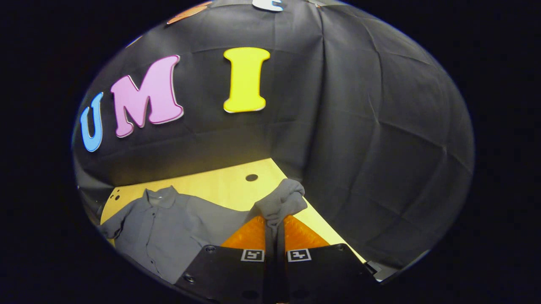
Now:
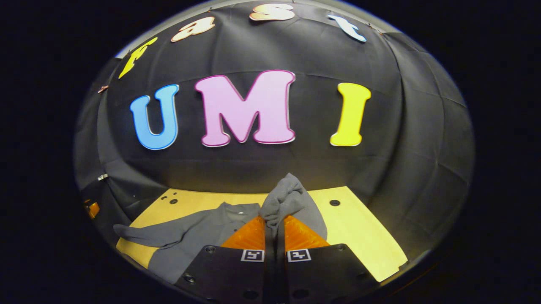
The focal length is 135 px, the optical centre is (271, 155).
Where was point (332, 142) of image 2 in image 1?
[227, 109]
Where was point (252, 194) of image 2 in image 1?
[173, 178]
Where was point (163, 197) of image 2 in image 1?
[111, 196]
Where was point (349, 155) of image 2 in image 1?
[256, 122]
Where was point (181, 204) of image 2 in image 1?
[121, 199]
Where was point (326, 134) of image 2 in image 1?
[218, 103]
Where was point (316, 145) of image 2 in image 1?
[209, 115]
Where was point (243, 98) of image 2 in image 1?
[138, 88]
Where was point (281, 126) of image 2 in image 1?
[169, 104]
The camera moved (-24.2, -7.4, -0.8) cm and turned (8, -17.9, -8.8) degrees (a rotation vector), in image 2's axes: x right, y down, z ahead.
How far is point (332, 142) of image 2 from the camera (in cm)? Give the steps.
In image 1: (227, 109)
Lens distortion: too large to triangulate
Depth by eye ≈ 52.0 cm
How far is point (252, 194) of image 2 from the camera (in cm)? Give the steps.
In image 1: (173, 178)
Lens distortion: too large to triangulate
Depth by eye ≈ 66.8 cm
